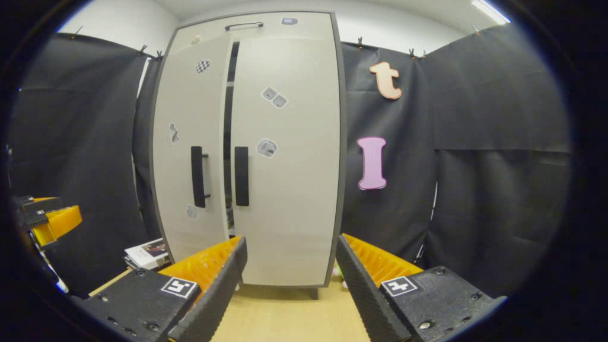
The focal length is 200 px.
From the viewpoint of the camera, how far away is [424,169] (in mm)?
958

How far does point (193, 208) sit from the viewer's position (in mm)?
394

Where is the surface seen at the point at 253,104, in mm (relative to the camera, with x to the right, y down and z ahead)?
(-112, -172, 393)

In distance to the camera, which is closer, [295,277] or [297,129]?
[297,129]

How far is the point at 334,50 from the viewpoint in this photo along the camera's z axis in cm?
39.1

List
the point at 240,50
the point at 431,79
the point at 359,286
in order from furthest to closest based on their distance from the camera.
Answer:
the point at 431,79
the point at 240,50
the point at 359,286

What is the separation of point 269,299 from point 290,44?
895mm

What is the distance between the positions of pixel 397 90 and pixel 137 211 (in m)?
1.880

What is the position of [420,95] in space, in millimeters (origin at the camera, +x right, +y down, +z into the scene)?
(737, -516, 925)

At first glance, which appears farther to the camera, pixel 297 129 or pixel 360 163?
pixel 360 163

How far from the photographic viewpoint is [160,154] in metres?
0.391

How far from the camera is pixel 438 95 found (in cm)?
84.9

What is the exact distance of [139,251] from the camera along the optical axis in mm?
519

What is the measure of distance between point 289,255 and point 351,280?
39.4 centimetres

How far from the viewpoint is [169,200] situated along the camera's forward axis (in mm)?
404

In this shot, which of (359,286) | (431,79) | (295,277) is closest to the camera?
(359,286)

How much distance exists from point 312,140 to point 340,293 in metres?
0.611

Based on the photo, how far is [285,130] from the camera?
406 mm

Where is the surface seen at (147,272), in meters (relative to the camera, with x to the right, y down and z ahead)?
(-0.082, 0.064, 0.060)

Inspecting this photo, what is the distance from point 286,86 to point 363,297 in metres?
0.441

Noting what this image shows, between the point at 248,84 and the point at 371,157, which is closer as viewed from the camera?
the point at 248,84

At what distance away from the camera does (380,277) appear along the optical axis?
86mm

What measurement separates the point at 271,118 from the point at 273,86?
0.087m
